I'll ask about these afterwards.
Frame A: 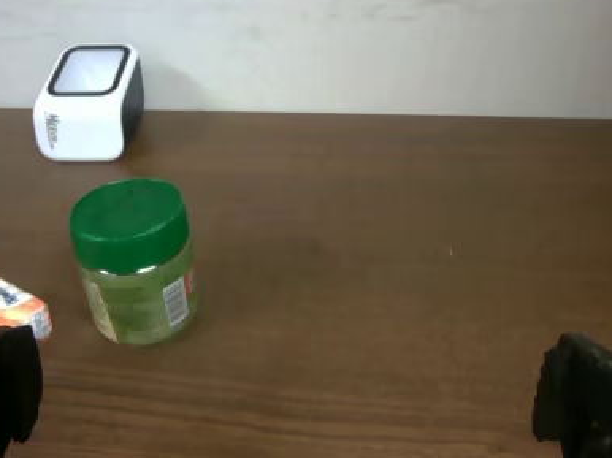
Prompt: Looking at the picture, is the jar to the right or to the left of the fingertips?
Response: left

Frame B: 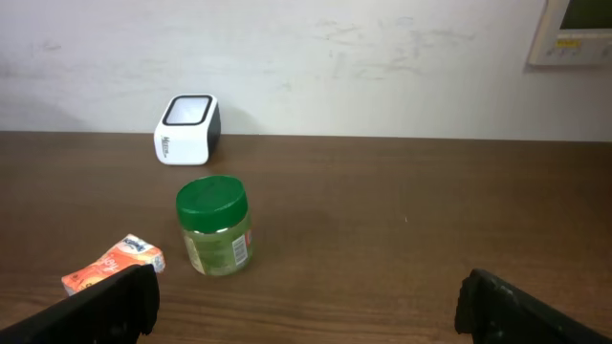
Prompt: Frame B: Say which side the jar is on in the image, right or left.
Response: left

